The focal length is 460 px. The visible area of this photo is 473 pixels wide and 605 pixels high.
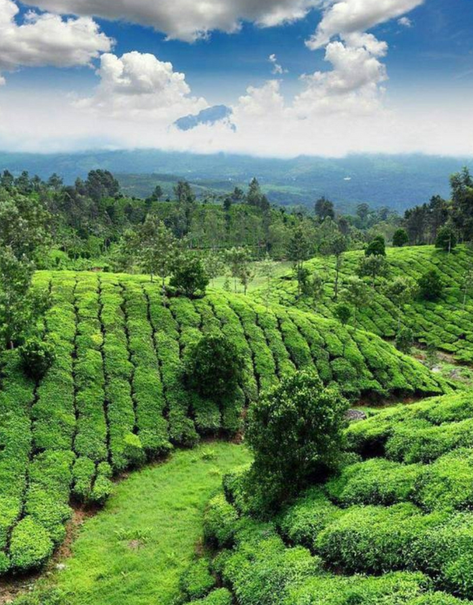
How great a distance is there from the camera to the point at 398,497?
23.3 meters

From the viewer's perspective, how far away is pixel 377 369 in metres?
56.5

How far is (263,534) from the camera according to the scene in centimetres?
2633

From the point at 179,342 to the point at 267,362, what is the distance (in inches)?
406

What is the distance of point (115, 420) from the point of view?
3969cm

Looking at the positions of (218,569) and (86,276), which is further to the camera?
(86,276)

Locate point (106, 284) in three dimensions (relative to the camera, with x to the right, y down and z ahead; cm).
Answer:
(-1694, -236, 5950)

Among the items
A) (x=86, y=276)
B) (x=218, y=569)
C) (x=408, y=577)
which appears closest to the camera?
(x=408, y=577)

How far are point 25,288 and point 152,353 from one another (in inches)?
550

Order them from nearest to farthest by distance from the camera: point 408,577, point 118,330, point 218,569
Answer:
point 408,577 → point 218,569 → point 118,330

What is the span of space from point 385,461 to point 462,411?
597cm

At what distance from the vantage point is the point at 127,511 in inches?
1282

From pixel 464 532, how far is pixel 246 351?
119 feet

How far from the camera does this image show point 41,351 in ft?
132

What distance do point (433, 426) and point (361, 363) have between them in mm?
27776

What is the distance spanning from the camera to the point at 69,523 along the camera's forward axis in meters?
30.8

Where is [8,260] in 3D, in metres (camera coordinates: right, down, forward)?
(-21.58, -3.96, 43.22)

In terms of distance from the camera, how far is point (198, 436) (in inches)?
1629

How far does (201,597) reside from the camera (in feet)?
79.2

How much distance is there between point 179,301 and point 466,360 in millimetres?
49124

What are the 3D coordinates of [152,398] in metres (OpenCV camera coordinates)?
(-7.92, 9.10, 43.09)

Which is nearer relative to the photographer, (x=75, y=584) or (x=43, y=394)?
(x=75, y=584)

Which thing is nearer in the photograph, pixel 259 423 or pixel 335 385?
pixel 259 423
